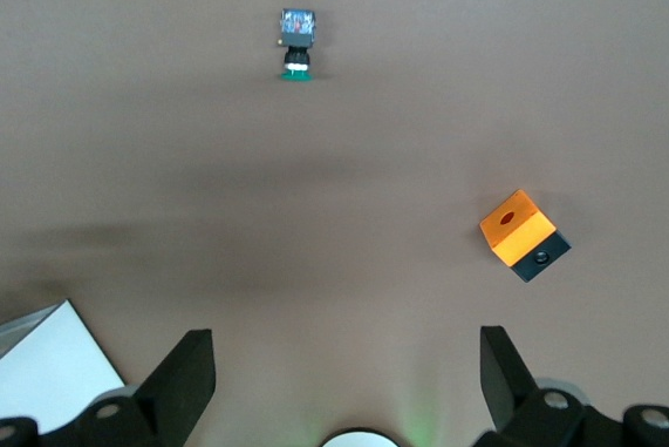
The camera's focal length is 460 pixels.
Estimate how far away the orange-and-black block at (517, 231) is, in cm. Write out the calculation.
Physical size ~ 9.3 cm
Endpoints: (498, 208), (547, 266)
Size in pixels = sqrt((547 - 498)**2 + (266 - 208)**2) = 76 px
Distance = focal length * physical size / size in pixels = 460 * 9.3 / 76 = 56.3 cm
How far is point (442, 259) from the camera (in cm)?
62.4
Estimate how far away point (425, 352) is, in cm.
67.3
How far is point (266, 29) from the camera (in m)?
0.531
